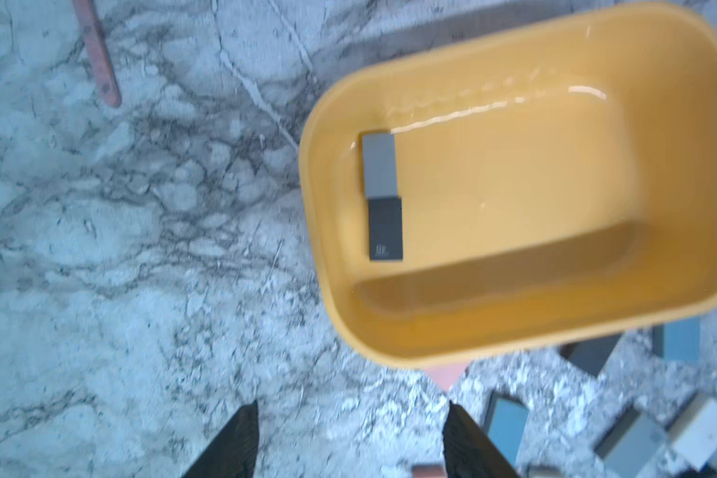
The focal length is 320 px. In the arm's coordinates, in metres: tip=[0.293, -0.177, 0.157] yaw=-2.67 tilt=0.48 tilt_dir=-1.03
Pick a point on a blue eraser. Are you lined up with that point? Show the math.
Blue eraser: pixel (677, 336)
Spot straight below the gripper: (350, 337)
Gap right in the image ~ 0.230 m
Gap up in the image ~ -0.012 m
Image right, in the arm's axes = (cos(yaw), sin(yaw)) = (cos(-2.67), sin(-2.67)) = (-0.891, -0.454)
Image up, in the arm's axes = (-sin(yaw), cos(yaw)) = (0.454, -0.891)
Move = gap right * image right + gap up * image up = 0.230 * (-0.891, -0.454) + (-0.012) * (0.454, -0.891) = (-0.210, -0.094) m
New position = tip + move = (0.293, -0.177) + (-0.210, -0.094) = (0.083, -0.271) m
Distance to move = sqrt((-0.210)**2 + (-0.094)**2) = 0.230 m
Lined up (within 0.02 m)? 0.230 >= 0.02, so no
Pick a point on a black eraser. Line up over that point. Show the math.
Black eraser: pixel (386, 213)
Spot straight below the gripper: (350, 337)
Gap right in the image ~ 0.026 m
Gap up in the image ~ 0.071 m
Image right, in the arm's axes = (cos(yaw), sin(yaw)) = (cos(-2.67), sin(-2.67)) = (-0.891, -0.454)
Image up, in the arm's axes = (-sin(yaw), cos(yaw)) = (0.454, -0.891)
Move = gap right * image right + gap up * image up = 0.026 * (-0.891, -0.454) + 0.071 * (0.454, -0.891) = (0.009, -0.075) m
New position = tip + move = (0.293, -0.177) + (0.009, -0.075) = (0.302, -0.252) m
Distance to move = sqrt(0.009**2 + (-0.075)**2) = 0.076 m
Lined up already (within 0.02 m)? 0.076 >= 0.02, so no
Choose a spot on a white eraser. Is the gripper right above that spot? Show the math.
White eraser: pixel (699, 430)
Spot straight below the gripper: (350, 337)
Gap right in the image ~ 0.245 m
Gap up in the image ~ -0.074 m
Image right, in the arm's axes = (cos(yaw), sin(yaw)) = (cos(-2.67), sin(-2.67)) = (-0.891, -0.454)
Image up, in the arm's axes = (-sin(yaw), cos(yaw)) = (0.454, -0.891)
Move = gap right * image right + gap up * image up = 0.245 * (-0.891, -0.454) + (-0.074) * (0.454, -0.891) = (-0.252, -0.045) m
New position = tip + move = (0.293, -0.177) + (-0.252, -0.045) = (0.041, -0.222) m
Distance to move = sqrt((-0.252)**2 + (-0.045)**2) = 0.256 m
Lined up (within 0.02 m)? 0.256 >= 0.02, so no
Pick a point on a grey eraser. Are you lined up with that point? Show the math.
Grey eraser: pixel (379, 154)
Spot straight below the gripper: (350, 337)
Gap right in the image ~ 0.021 m
Gap up in the image ~ 0.112 m
Image right, in the arm's axes = (cos(yaw), sin(yaw)) = (cos(-2.67), sin(-2.67)) = (-0.891, -0.454)
Image up, in the arm's axes = (-sin(yaw), cos(yaw)) = (0.454, -0.891)
Move = gap right * image right + gap up * image up = 0.021 * (-0.891, -0.454) + 0.112 * (0.454, -0.891) = (0.032, -0.109) m
New position = tip + move = (0.293, -0.177) + (0.032, -0.109) = (0.325, -0.286) m
Distance to move = sqrt(0.032**2 + (-0.109)**2) = 0.114 m
Lined up (within 0.02 m)? 0.114 >= 0.02, so no
